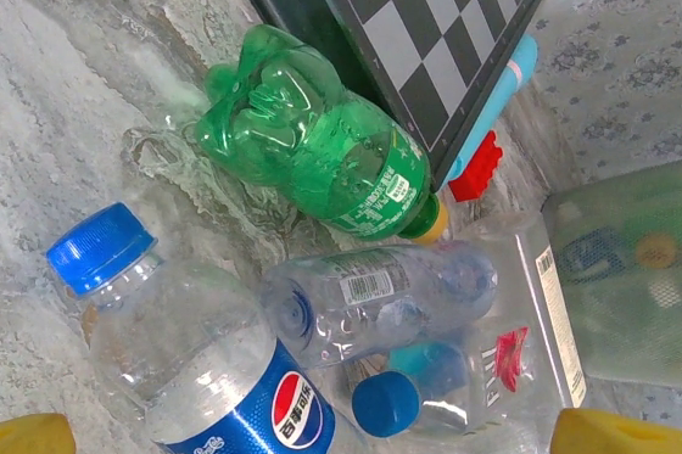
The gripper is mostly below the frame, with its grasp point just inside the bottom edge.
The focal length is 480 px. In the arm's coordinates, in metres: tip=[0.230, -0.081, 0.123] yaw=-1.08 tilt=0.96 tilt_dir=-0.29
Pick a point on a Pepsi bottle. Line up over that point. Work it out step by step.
Pepsi bottle: at (213, 381)
Going straight down, the gripper lands at: (135, 404)
Error right in the picture ≈ 0.019 m
Error up in the picture ≈ 0.007 m
Picture right, in the arm's axes = (cos(yaw), sin(yaw)) = (cos(-1.08), sin(-1.08)) = (0.471, -0.882)
Picture up, in the arm's axes = (-sin(yaw), cos(yaw)) = (0.882, 0.471)
Move = error right × picture right + error up × picture up = 0.019 × (0.471, -0.882) + 0.007 × (0.882, 0.471) = (0.015, -0.013) m
New position = tip + move = (0.230, -0.081) + (0.015, -0.013) = (0.245, -0.094) m
Length of the move = √(0.015² + (-0.013)²) = 0.01985 m
Already lined up (within 0.02 m)? 0.01985 < 0.02, so yes
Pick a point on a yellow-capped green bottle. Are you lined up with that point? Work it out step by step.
Yellow-capped green bottle: at (322, 149)
Going straight down, the gripper lands at: (135, 404)
Error right in the picture ≈ 0.062 m
Error up in the picture ≈ 0.095 m
Picture right, in the arm's axes = (cos(yaw), sin(yaw)) = (cos(-1.08), sin(-1.08)) = (0.471, -0.882)
Picture up, in the arm's axes = (-sin(yaw), cos(yaw)) = (0.882, 0.471)
Move = error right × picture right + error up × picture up = 0.062 × (0.471, -0.882) + 0.095 × (0.882, 0.471) = (0.113, -0.010) m
New position = tip + move = (0.230, -0.081) + (0.113, -0.010) = (0.343, -0.091) m
Length of the move = √(0.113² + (-0.010)²) = 0.113 m
Lined up (within 0.02 m)? 0.113 ≥ 0.02, so no
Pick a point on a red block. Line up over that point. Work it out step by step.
Red block: at (479, 167)
Going straight down, the gripper lands at: (135, 404)
Error right in the picture ≈ 0.278 m
Error up in the picture ≈ 0.154 m
Picture right, in the arm's axes = (cos(yaw), sin(yaw)) = (cos(-1.08), sin(-1.08)) = (0.471, -0.882)
Picture up, in the arm's axes = (-sin(yaw), cos(yaw)) = (0.882, 0.471)
Move = error right × picture right + error up × picture up = 0.278 × (0.471, -0.882) + 0.154 × (0.882, 0.471) = (0.267, -0.173) m
New position = tip + move = (0.230, -0.081) + (0.267, -0.173) = (0.497, -0.254) m
Length of the move = √(0.267² + (-0.173)²) = 0.318 m
Already lined up (within 0.02 m)? 0.318 ≥ 0.02, so no
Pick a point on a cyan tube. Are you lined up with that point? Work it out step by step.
Cyan tube: at (504, 88)
Going straight down, the gripper lands at: (135, 404)
Error right in the picture ≈ 0.299 m
Error up in the picture ≈ 0.224 m
Picture right, in the arm's axes = (cos(yaw), sin(yaw)) = (cos(-1.08), sin(-1.08)) = (0.471, -0.882)
Picture up, in the arm's axes = (-sin(yaw), cos(yaw)) = (0.882, 0.471)
Move = error right × picture right + error up × picture up = 0.299 × (0.471, -0.882) + 0.224 × (0.882, 0.471) = (0.338, -0.158) m
New position = tip + move = (0.230, -0.081) + (0.338, -0.158) = (0.568, -0.239) m
Length of the move = √(0.338² + (-0.158)²) = 0.373 m
Lined up (within 0.02 m)? 0.373 ≥ 0.02, so no
